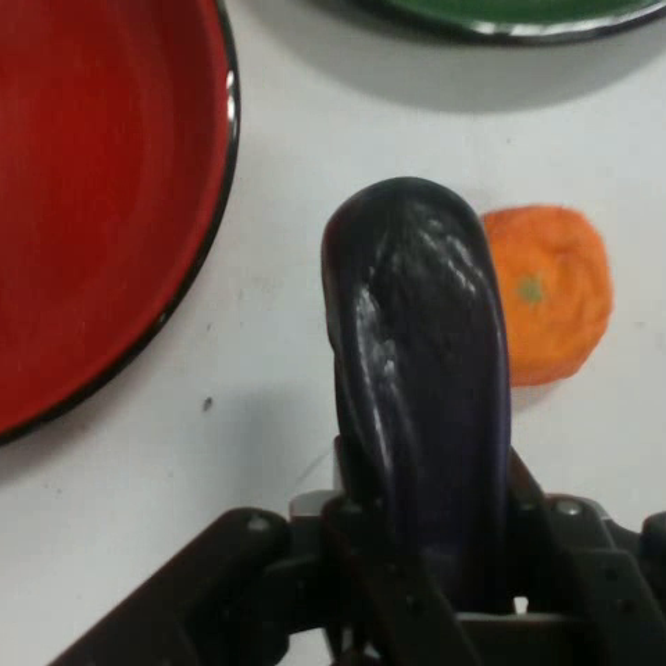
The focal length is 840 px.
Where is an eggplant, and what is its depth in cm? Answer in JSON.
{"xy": [423, 375], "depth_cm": 15.0}
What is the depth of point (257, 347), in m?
0.302
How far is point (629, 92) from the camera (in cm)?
31.3
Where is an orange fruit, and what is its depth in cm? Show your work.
Position in the image: (551, 293)
Opposite edges: (539, 206), (569, 376)
Span in the image = √((569 - 539)² + (376 - 206)²) = 173 px
True span ≈ 5.7 cm
Distance from the camera = focal length × true span / span in the image = 840 × 5.7 / 173 = 27.7 cm
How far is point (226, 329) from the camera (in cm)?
30.3
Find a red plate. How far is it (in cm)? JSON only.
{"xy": [6, 221], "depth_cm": 30.2}
